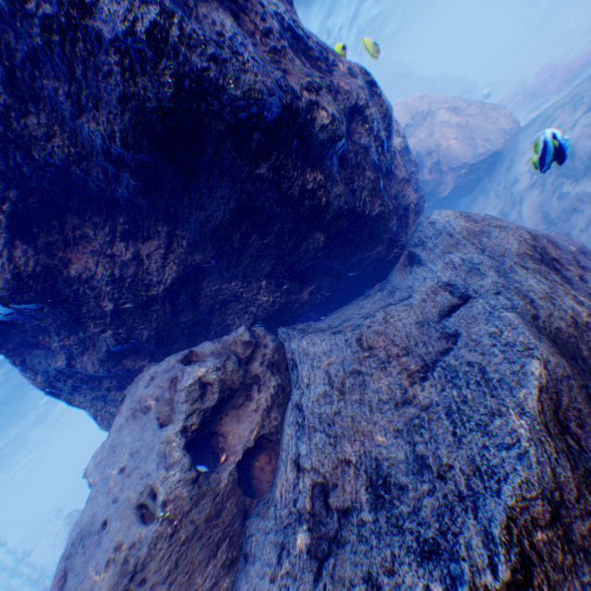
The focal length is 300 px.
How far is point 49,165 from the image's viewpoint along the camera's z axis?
273 cm

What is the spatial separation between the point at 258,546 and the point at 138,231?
11.7 ft

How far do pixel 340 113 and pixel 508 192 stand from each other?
865 centimetres

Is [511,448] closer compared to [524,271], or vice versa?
[511,448]

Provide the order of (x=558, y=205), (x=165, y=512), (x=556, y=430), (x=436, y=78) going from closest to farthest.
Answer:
1. (x=556, y=430)
2. (x=165, y=512)
3. (x=558, y=205)
4. (x=436, y=78)

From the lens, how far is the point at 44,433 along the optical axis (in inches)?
1421

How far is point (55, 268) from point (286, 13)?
3.88 m

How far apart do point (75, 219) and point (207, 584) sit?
13.1 feet

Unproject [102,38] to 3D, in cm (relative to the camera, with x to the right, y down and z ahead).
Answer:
(-135, -180, 206)

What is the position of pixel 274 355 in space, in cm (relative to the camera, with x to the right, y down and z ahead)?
(-29, 84, 418)

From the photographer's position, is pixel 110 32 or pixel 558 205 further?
pixel 558 205

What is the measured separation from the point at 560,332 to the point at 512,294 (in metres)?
0.50

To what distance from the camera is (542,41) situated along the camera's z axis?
28.1m

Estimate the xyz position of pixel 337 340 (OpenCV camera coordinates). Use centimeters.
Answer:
(56, 60, 395)

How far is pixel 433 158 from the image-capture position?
1126 cm

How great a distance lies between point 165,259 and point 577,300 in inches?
176

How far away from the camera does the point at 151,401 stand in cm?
377

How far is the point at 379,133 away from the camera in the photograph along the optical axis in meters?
4.14

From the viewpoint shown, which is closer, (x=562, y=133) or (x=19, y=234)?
(x=19, y=234)

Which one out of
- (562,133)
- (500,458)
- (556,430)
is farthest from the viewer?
(562,133)

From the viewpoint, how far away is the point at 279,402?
389 centimetres

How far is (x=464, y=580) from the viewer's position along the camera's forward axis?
1.60 m

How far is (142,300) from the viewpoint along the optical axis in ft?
12.6
